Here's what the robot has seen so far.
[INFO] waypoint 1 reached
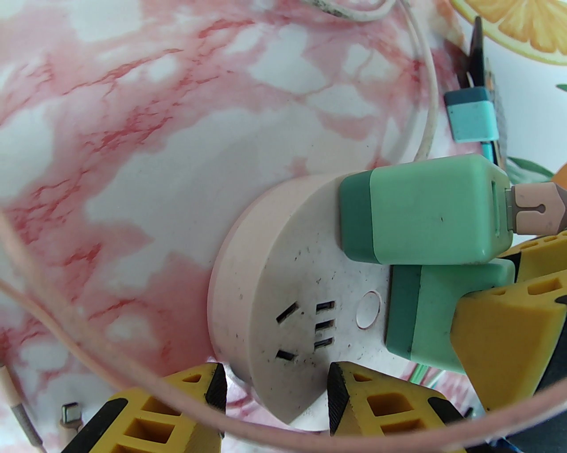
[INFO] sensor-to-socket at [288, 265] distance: 80 millimeters
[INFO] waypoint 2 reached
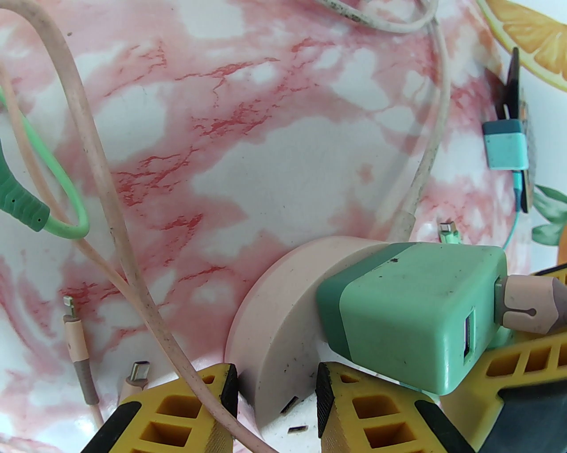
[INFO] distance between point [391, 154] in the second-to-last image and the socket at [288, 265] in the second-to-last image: 108 millimeters
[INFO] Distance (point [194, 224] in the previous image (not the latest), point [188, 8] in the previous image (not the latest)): 84 millimeters
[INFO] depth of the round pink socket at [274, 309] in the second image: 90 millimeters
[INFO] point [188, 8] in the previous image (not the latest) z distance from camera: 87 millimeters
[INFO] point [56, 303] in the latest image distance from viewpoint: 76 millimeters
